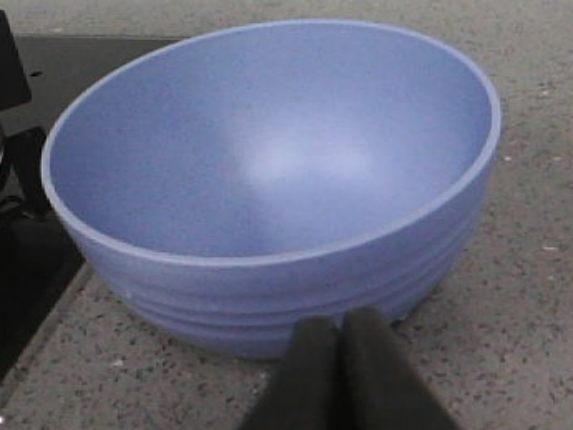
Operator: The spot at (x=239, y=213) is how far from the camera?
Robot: ~323 millimetres
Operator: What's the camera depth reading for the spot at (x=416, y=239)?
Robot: ~218 millimetres
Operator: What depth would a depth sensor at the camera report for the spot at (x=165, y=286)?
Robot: ~220 millimetres
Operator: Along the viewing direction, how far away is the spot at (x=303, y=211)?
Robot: ~326 millimetres
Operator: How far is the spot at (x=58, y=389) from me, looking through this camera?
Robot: ~286 millimetres
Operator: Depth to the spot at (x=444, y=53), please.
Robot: ~291 millimetres
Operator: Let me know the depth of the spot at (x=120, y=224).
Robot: ~283 millimetres
